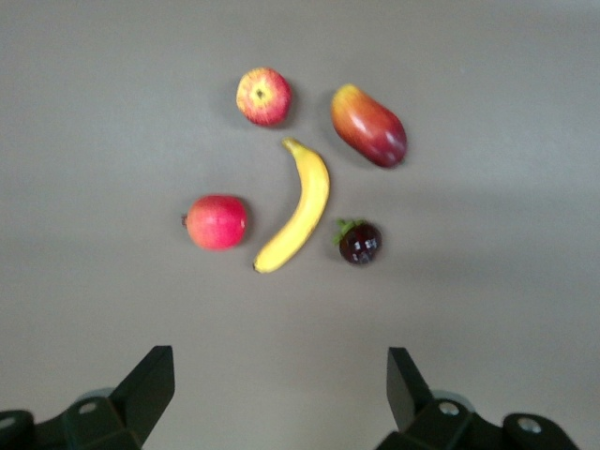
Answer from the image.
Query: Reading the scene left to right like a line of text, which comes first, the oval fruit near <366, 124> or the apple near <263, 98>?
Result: The apple.
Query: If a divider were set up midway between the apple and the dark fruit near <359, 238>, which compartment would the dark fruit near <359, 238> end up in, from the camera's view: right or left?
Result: Right.
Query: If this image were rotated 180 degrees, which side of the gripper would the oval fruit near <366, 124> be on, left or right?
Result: Left.
